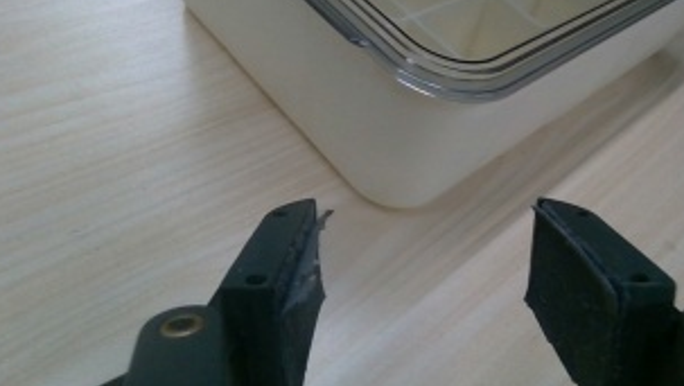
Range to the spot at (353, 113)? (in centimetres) It's 18 cm away.
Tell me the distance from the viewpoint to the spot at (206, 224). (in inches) Around 8 in.
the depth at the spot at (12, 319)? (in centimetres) I'd estimate 17 cm.
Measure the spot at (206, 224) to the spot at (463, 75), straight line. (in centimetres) Close to 11 cm.
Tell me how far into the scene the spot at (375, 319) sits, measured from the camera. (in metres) I'd estimate 0.19 m.
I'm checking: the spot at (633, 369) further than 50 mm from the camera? Yes
